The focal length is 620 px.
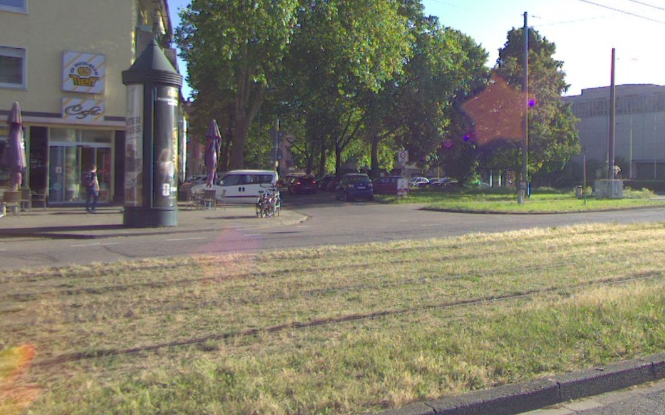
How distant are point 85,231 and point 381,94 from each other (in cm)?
3356

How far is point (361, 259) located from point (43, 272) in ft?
13.5

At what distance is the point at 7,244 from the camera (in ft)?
41.9

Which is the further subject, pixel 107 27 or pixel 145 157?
pixel 107 27

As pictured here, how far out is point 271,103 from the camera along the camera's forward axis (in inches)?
2251

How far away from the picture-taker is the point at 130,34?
27557 mm

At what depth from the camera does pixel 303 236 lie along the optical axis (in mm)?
13449

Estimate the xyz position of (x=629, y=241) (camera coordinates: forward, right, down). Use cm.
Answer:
(1140, 573, 64)

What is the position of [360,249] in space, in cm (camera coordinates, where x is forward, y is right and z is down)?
(1029, 49, 66)

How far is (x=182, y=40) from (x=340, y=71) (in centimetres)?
2789

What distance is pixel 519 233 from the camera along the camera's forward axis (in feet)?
42.8

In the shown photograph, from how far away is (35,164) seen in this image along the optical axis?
25.6 m

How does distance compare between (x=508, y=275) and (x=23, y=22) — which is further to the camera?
(x=23, y=22)

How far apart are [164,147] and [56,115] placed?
945 cm

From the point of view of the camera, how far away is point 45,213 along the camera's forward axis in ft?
64.6

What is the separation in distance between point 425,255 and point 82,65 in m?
21.1

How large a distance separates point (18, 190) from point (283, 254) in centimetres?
1752

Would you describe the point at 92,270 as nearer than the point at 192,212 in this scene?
Yes

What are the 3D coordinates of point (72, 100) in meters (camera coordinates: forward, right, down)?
(25.71, -10.35, -4.18)

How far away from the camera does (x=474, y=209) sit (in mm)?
24130

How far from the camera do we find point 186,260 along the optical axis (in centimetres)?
900

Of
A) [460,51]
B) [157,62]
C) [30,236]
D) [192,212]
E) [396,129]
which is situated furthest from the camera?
[396,129]

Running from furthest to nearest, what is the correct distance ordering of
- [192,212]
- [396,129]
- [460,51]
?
[396,129] → [460,51] → [192,212]
